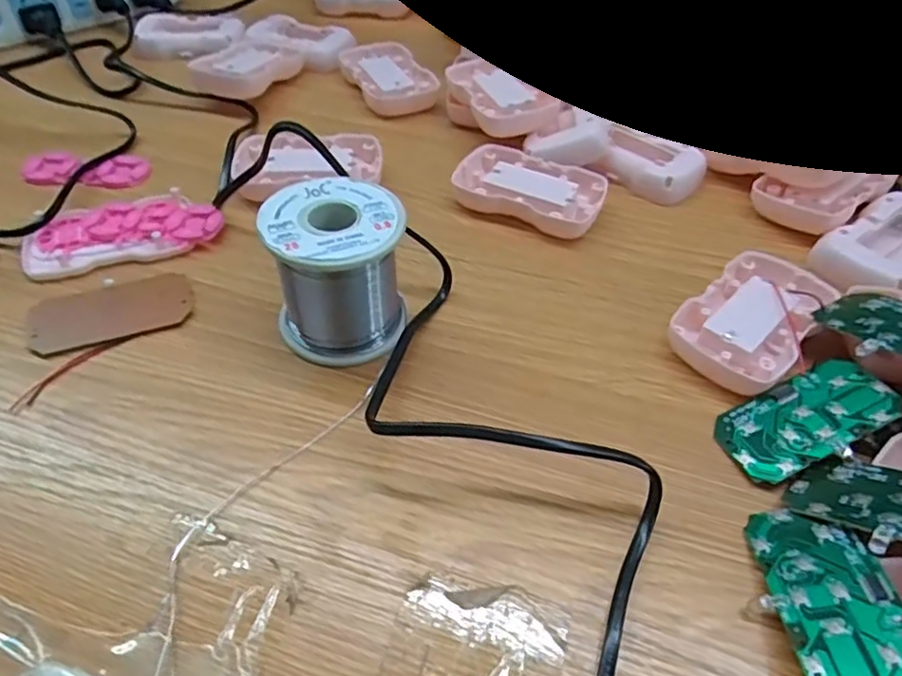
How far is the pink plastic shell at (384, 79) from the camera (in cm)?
48.7
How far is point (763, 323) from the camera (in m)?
0.31
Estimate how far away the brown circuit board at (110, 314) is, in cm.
31.9
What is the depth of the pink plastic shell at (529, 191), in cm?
38.7
